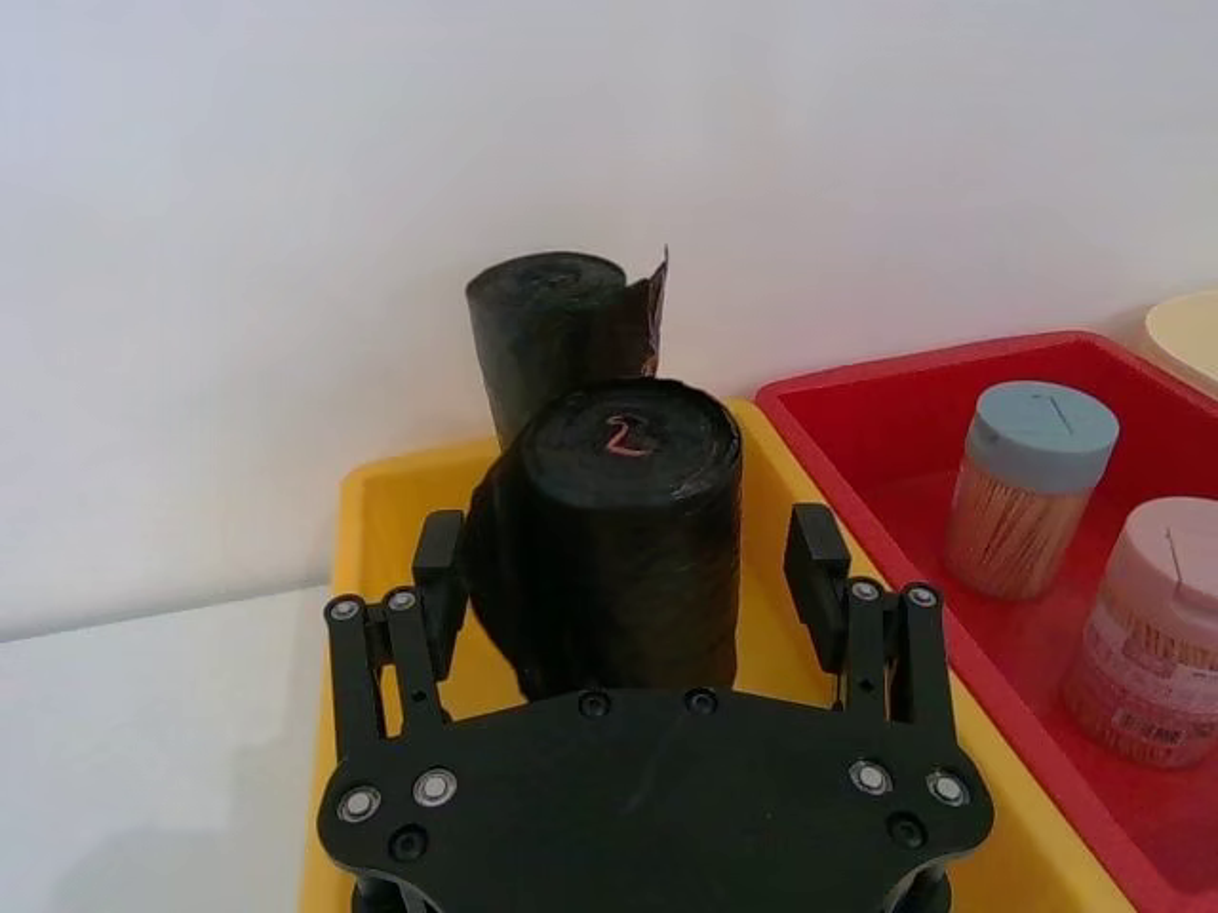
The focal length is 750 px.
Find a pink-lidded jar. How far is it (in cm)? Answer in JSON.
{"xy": [1139, 689], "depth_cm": 24.0}
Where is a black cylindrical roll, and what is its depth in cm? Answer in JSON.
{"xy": [560, 322], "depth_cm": 20.8}
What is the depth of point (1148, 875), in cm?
16.5
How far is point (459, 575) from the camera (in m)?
0.16
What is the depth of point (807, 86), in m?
0.29
